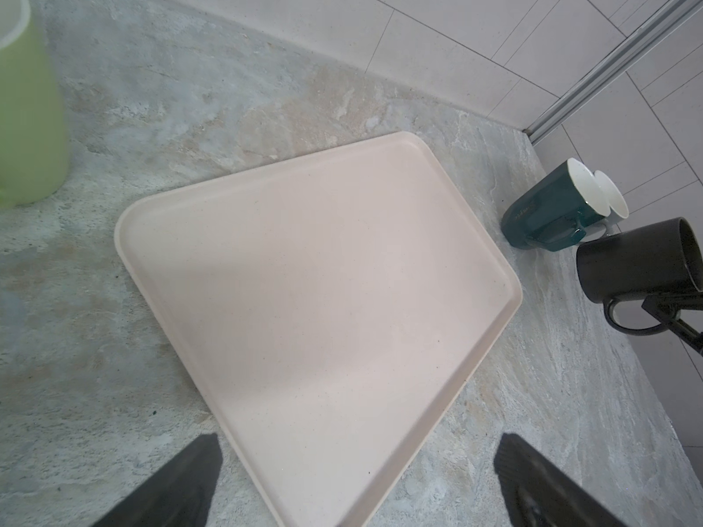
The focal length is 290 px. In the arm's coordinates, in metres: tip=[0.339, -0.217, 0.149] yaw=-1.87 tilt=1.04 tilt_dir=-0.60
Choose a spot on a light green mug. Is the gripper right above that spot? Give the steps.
Light green mug: pixel (9, 153)
Where the gripper would land: (262, 453)
Offset right in the image ≈ -0.160 m
Offset up in the image ≈ 0.130 m
Image right, in the arm's axes = (cos(yaw), sin(yaw)) = (cos(-1.87), sin(-1.87)) = (-0.295, -0.956)
Image up, in the arm's axes = (-sin(yaw), cos(yaw)) = (0.956, -0.295)
Move = offset right × image right + offset up × image up = -0.160 × (-0.295, -0.956) + 0.130 × (0.956, -0.295) = (0.171, 0.115) m
Target = tip + move = (0.339, -0.217) + (0.171, 0.115) = (0.510, -0.102) m
Length of the move = √(0.171² + 0.115²) = 0.206 m
Lined up (within 0.02 m)? 0.206 ≥ 0.02, so no
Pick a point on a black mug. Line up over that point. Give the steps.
Black mug: pixel (644, 261)
Where the gripper would land: (262, 453)
Offset right in the image ≈ 0.365 m
Offset up in the image ≈ 0.173 m
Image right, in the arm's axes = (cos(yaw), sin(yaw)) = (cos(-1.87), sin(-1.87)) = (-0.295, -0.956)
Image up, in the arm's axes = (-sin(yaw), cos(yaw)) = (0.956, -0.295)
Move = offset right × image right + offset up × image up = 0.365 × (-0.295, -0.956) + 0.173 × (0.956, -0.295) = (0.058, -0.400) m
Target = tip + move = (0.339, -0.217) + (0.058, -0.400) = (0.397, -0.617) m
Length of the move = √(0.058² + (-0.400)²) = 0.404 m
Lined up before moving (within 0.02 m)? 0.404 ≥ 0.02, so no
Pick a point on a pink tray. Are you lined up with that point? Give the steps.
Pink tray: pixel (324, 276)
Where the gripper would land: (262, 453)
Offset right in the image ≈ 0.036 m
Offset up in the image ≈ 0.135 m
Image right, in the arm's axes = (cos(yaw), sin(yaw)) = (cos(-1.87), sin(-1.87)) = (-0.295, -0.956)
Image up, in the arm's axes = (-sin(yaw), cos(yaw)) = (0.956, -0.295)
Move = offset right × image right + offset up × image up = 0.036 × (-0.295, -0.956) + 0.135 × (0.956, -0.295) = (0.118, -0.074) m
Target = tip + move = (0.339, -0.217) + (0.118, -0.074) = (0.457, -0.291) m
Length of the move = √(0.118² + (-0.074)²) = 0.139 m
Lined up (within 0.02 m)? 0.139 ≥ 0.02, so no
